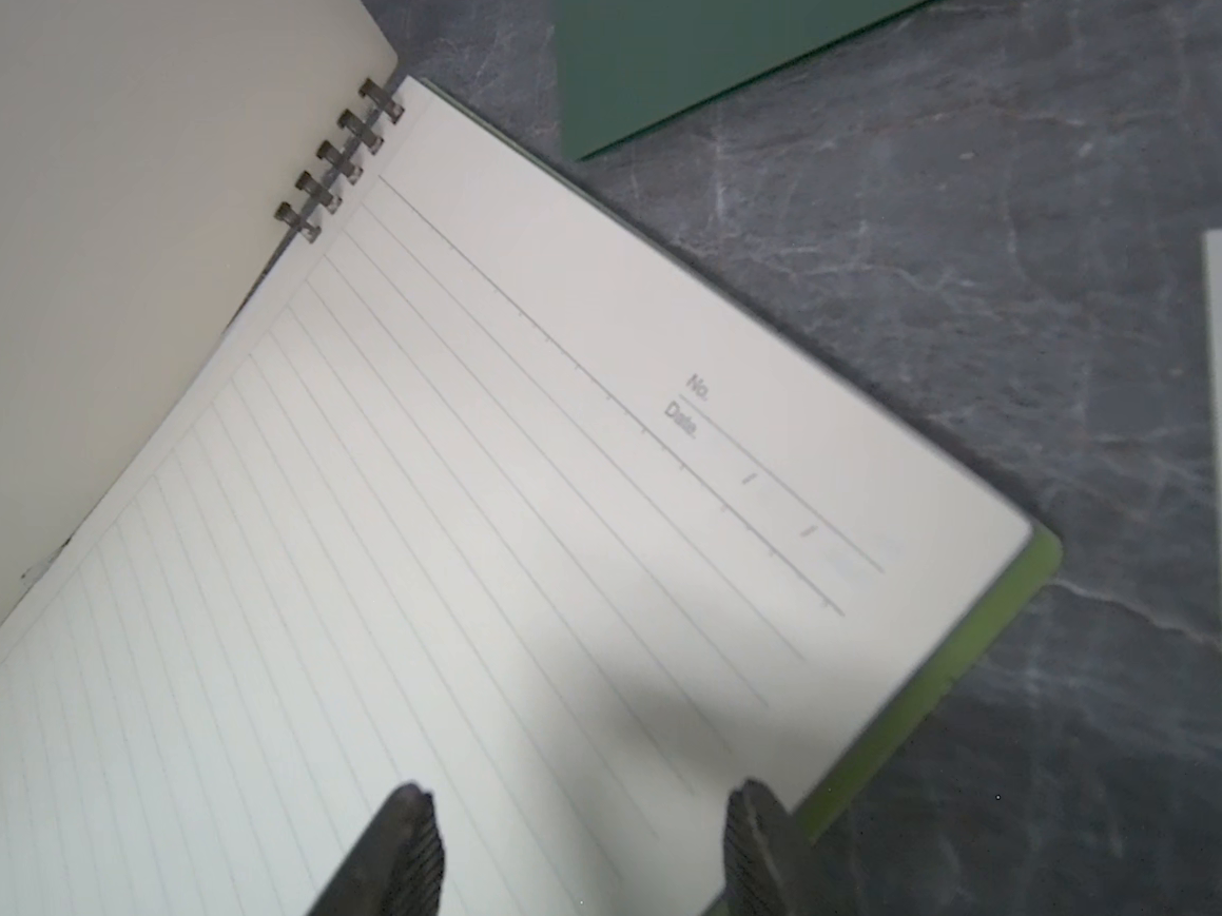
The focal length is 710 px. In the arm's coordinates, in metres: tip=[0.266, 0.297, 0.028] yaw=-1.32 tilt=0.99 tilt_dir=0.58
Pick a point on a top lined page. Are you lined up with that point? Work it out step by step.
Top lined page: at (511, 541)
Going straight down, the gripper lands at: (636, 813)
Gap right in the image ≈ -0.022 m
Gap up in the image ≈ 0.043 m
Image right, in the arm's axes = (cos(yaw), sin(yaw)) = (cos(-1.32), sin(-1.32)) = (0.248, -0.969)
Image up, in the arm's axes = (-sin(yaw), cos(yaw)) = (0.969, 0.248)
Move = gap right · image right + gap up · image up = -0.022 · (0.248, -0.969) + 0.043 · (0.969, 0.248) = (0.036, 0.032) m
Goal = tip + move = (0.266, 0.297) + (0.036, 0.032) = (0.302, 0.329) m
Distance to move = √(0.036² + 0.032²) = 0.048 m
Lined up (within 0.02 m)? 0.048 ≥ 0.02, so no
